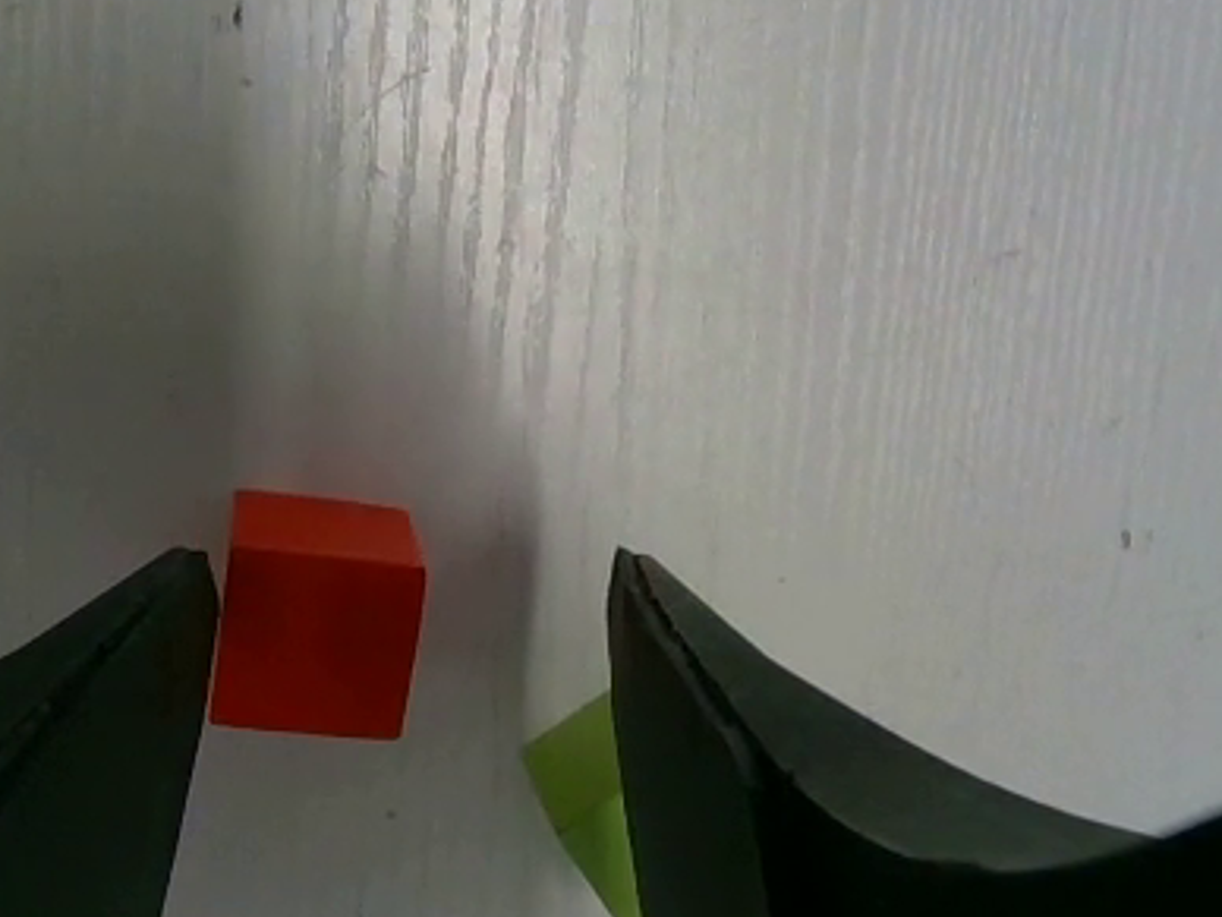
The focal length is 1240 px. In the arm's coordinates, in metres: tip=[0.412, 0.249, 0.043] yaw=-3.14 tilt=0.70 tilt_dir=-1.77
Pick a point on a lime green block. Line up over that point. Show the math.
Lime green block: pixel (574, 761)
Going straight down, the gripper lands at: (403, 571)
Error right in the picture: about 0.027 m
Error up in the picture: about -0.034 m
Picture right, in the arm's axes = (cos(yaw), sin(yaw)) = (cos(-3.14), sin(-3.14)) = (-1.000, -0.002)
Picture up, in the arm's axes = (-sin(yaw), cos(yaw)) = (0.002, -1.000)
Move = error right * picture right + error up * picture up = 0.027 * (-1.000, -0.002) + (-0.034) * (0.002, -1.000) = (-0.027, 0.034) m
Goal = tip + move = (0.412, 0.249) + (-0.027, 0.034) = (0.385, 0.283) m
Length of the move = sqrt((-0.027)^2 + 0.034^2) = 0.043 m
Lined up already (within 0.02 m)? 0.043 >= 0.02, so no
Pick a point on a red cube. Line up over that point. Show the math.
Red cube: pixel (322, 594)
Going straight down, the gripper lands at: (403, 571)
Error right in the picture: about -0.010 m
Error up in the picture: about -0.003 m
Picture right, in the arm's axes = (cos(yaw), sin(yaw)) = (cos(-3.14), sin(-3.14)) = (-1.000, -0.002)
Picture up, in the arm's axes = (-sin(yaw), cos(yaw)) = (0.002, -1.000)
Move = error right * picture right + error up * picture up = -0.010 * (-1.000, -0.002) + (-0.003) * (0.002, -1.000) = (0.010, 0.003) m
Goal = tip + move = (0.412, 0.249) + (0.010, 0.003) = (0.422, 0.252) m
Length of the move = sqrt(0.010^2 + 0.003^2) = 0.010 m
Lined up already (within 0.02 m)? 0.010 < 0.02, so yes
